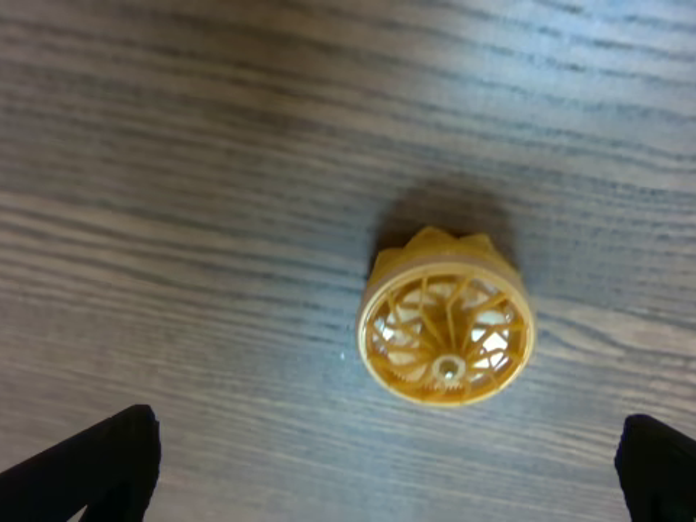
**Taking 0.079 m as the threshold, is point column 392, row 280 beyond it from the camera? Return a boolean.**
true

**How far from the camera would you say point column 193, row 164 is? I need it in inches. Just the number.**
5.7

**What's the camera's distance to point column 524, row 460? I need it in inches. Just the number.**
7.1

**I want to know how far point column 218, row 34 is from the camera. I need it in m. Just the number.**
0.127

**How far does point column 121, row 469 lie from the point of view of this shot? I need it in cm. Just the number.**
8.6

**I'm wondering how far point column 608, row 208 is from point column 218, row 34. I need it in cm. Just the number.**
11.9

